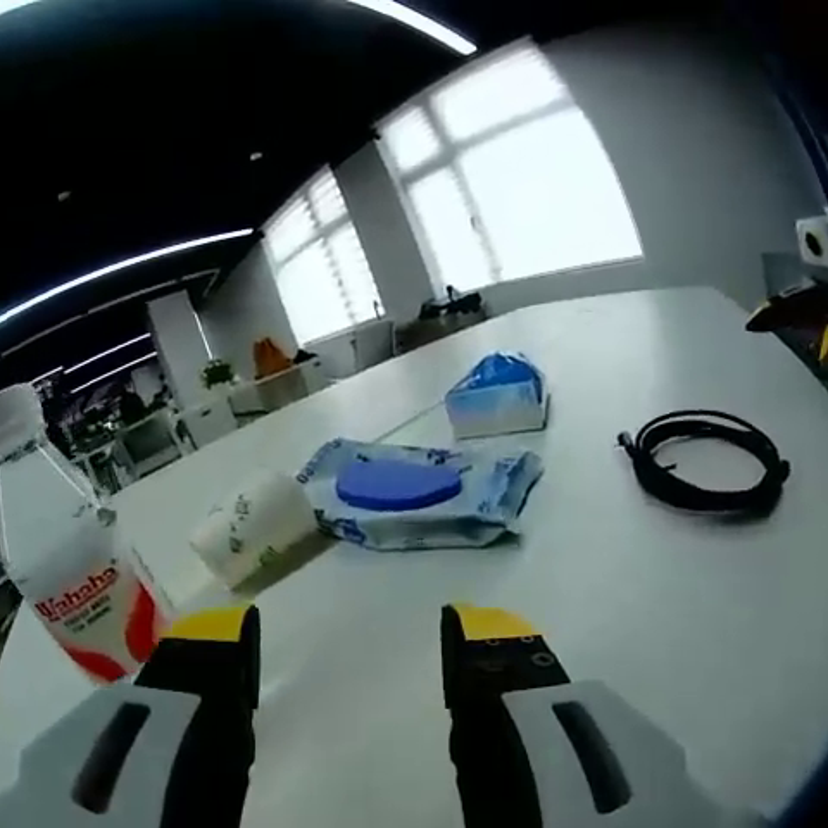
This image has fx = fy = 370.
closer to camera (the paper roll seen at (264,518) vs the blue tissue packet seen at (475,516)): the blue tissue packet
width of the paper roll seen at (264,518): 5.6 cm
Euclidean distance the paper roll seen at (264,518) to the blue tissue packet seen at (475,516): 14.4 cm
